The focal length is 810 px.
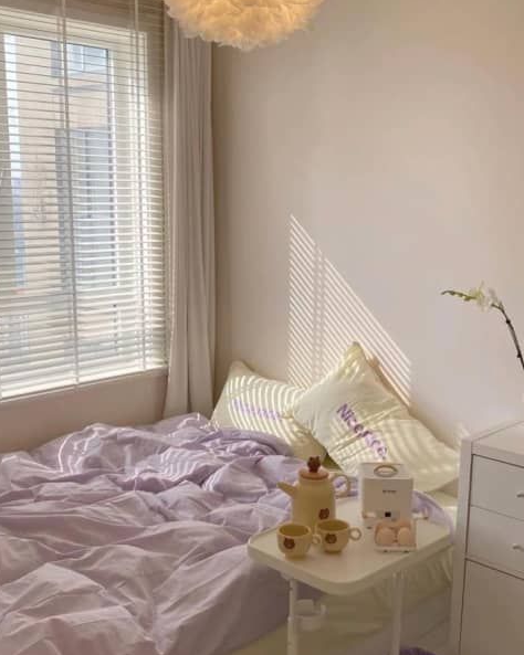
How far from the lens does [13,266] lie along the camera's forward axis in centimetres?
328

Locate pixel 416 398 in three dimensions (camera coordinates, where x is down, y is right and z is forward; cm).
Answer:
(28, 61, 322)

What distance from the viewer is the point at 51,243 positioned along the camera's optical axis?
11.2 ft

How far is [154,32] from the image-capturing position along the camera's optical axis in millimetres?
3643

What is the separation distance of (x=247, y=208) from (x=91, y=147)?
2.49 feet

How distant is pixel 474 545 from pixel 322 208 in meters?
1.56

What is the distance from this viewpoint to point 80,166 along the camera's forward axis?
347 cm

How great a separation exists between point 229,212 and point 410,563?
2.24 m

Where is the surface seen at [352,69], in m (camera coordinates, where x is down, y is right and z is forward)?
(-1.04, 0.36, 3.30)

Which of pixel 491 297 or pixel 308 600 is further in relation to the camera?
pixel 491 297

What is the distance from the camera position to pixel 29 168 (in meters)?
3.29

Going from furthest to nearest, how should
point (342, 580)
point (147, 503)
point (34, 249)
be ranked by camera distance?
point (34, 249) > point (147, 503) > point (342, 580)

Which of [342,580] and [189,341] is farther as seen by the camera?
[189,341]

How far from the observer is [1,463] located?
3.04 m

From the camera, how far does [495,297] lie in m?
2.92

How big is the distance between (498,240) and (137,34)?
1812 millimetres

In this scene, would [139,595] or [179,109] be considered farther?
[179,109]

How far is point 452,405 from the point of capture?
3104mm

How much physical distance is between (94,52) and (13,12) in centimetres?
40

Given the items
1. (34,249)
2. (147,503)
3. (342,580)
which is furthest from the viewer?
(34,249)

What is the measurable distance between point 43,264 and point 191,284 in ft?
2.40

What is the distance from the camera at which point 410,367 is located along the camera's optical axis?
3228 millimetres

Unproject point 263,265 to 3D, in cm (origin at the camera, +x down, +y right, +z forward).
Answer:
(-29, 1, 377)
